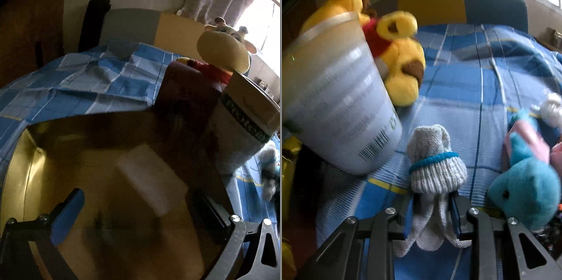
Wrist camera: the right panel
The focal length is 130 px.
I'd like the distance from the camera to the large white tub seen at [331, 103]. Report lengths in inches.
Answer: 3.2 in
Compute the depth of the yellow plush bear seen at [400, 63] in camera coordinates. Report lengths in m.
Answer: 0.171 m
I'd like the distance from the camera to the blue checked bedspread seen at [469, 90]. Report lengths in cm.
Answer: 21.3 cm
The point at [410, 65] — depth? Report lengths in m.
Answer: 0.173 m
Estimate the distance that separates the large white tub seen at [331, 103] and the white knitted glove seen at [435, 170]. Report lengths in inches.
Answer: 3.8 in
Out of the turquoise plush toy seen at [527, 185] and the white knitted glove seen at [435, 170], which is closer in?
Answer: the turquoise plush toy
